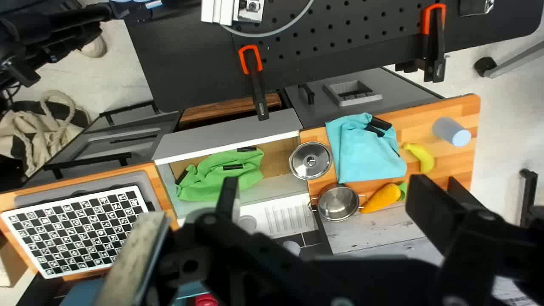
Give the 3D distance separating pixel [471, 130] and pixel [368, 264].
76.5 centimeters.
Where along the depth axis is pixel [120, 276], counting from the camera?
8.2 centimeters.
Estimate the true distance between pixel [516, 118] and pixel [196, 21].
146.0 centimeters.
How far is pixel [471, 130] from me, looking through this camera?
71.7 centimeters.
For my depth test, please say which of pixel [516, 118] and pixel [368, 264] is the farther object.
Pixel [516, 118].
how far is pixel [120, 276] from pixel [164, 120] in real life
98.9 centimeters.
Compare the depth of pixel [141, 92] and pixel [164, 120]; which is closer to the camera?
Pixel [164, 120].
